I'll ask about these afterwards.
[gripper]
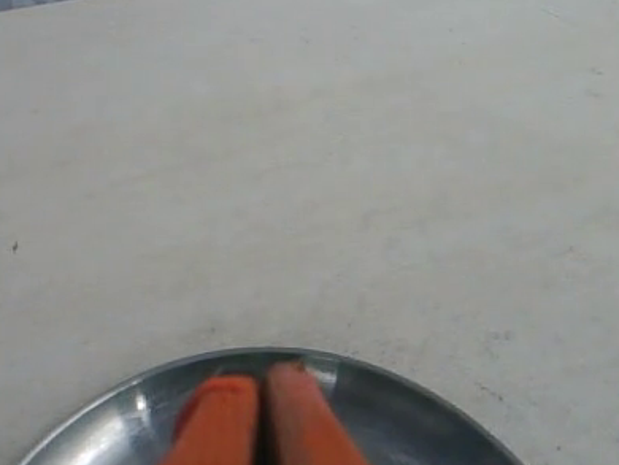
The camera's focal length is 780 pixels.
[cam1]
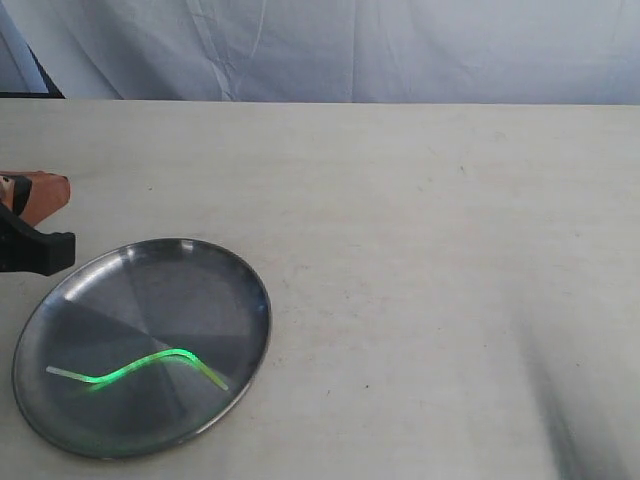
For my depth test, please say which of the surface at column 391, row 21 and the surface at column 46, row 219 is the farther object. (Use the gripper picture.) The surface at column 391, row 21
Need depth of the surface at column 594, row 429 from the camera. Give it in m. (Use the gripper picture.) 0.37 m
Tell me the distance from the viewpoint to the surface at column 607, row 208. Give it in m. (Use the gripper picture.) 0.45 m
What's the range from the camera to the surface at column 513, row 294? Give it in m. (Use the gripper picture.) 0.41 m
